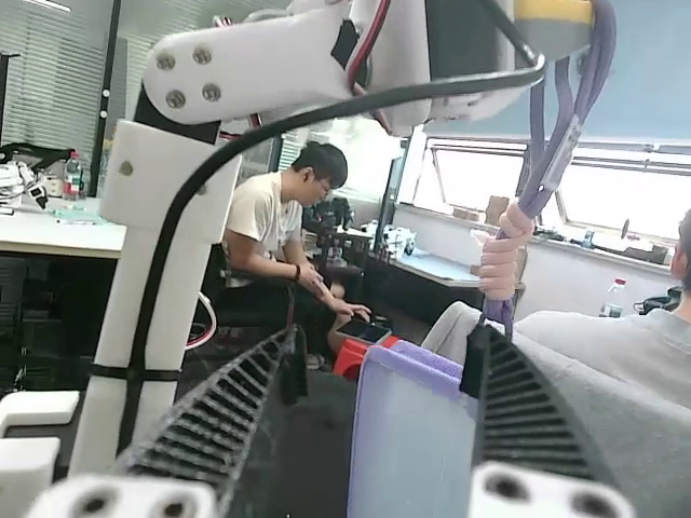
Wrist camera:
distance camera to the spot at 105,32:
226.0 centimeters
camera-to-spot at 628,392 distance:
52.3 centimeters
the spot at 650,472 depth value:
48.3 centimeters
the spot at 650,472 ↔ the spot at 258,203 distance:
134.4 centimeters
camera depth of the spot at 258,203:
163.4 centimeters
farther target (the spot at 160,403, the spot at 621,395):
the spot at 621,395
